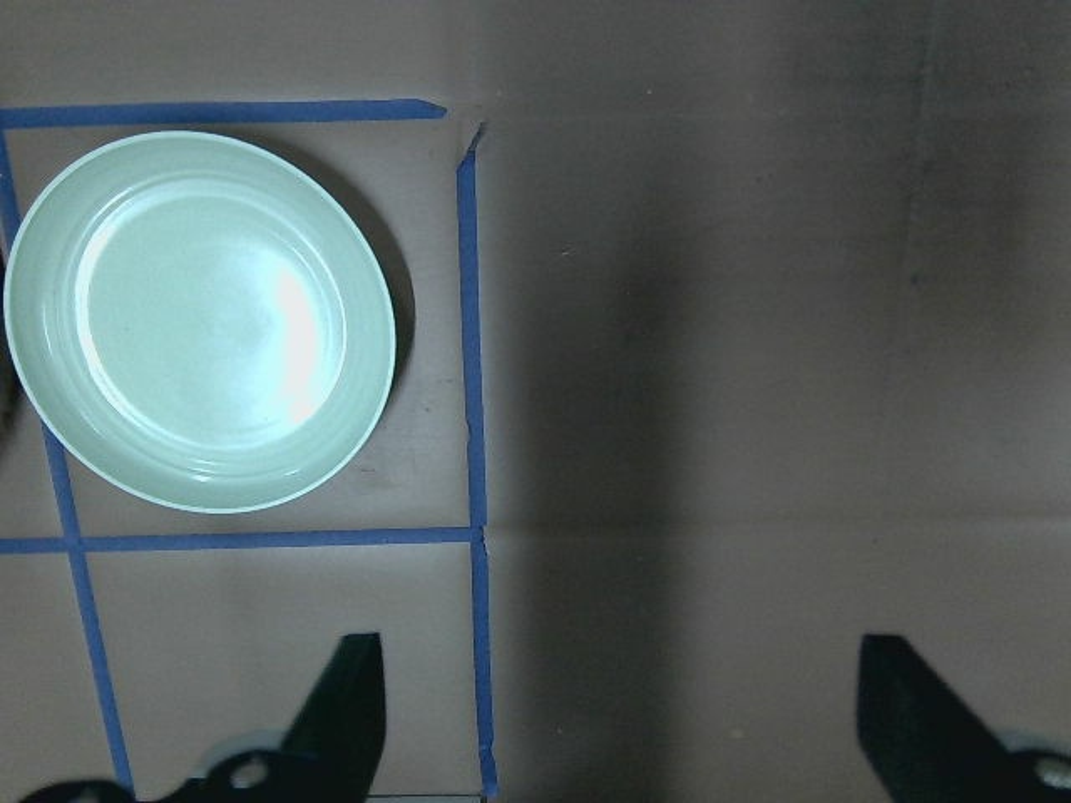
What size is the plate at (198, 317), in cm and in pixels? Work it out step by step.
True size: about 20.0 cm
Edge pixels: (55, 178), (343, 466)
Apparent size = sqrt((343 - 55)^2 + (466 - 178)^2) = 407 px
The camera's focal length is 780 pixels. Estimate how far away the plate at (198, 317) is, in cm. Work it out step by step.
Depth = focal length * true size / apparent size = 780 * 20.0 / 407 = 38.3 cm
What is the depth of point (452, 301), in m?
0.427
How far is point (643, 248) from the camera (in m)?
0.422
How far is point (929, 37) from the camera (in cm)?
39.9
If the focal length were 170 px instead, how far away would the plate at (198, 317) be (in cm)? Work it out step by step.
Depth = focal length * true size / apparent size = 170 * 20.0 / 407 = 8.4 cm
